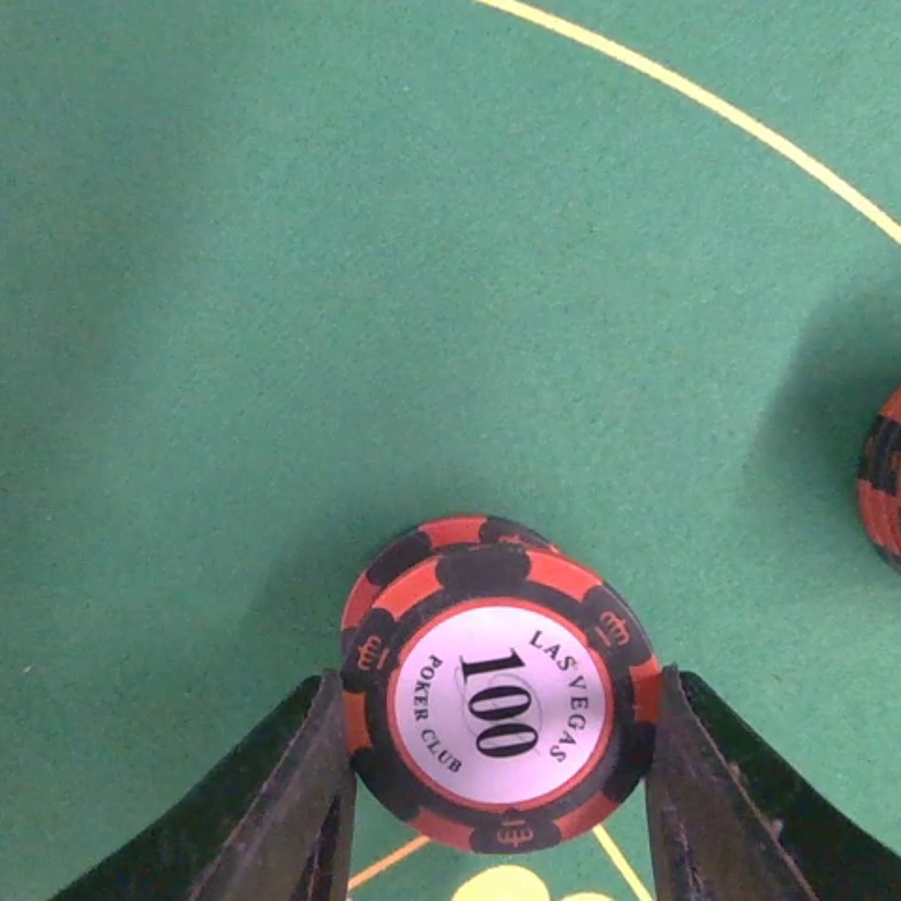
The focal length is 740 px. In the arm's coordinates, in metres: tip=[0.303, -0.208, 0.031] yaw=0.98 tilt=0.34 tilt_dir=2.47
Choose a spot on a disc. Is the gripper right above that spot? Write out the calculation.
Disc: pixel (502, 671)
Going straight down, the gripper lands at: (496, 721)
Offset right in the picture ≈ 0.001 m
Offset up in the picture ≈ 0.009 m
Picture right, in the arm's axes = (cos(yaw), sin(yaw)) = (cos(0.98), sin(0.98)) = (0.557, 0.830)
Picture up, in the arm's axes = (-sin(yaw), cos(yaw)) = (-0.830, 0.557)
Move = offset right × picture right + offset up × picture up = 0.001 × (0.557, 0.830) + 0.009 × (-0.830, 0.557) = (-0.007, 0.006) m
New position = tip + move = (0.303, -0.208) + (-0.007, 0.006) = (0.296, -0.202) m
Distance to move = √((-0.007)² + 0.006²) = 0.009 m
Lined up (within 0.02 m)? 0.009 < 0.02, so yes
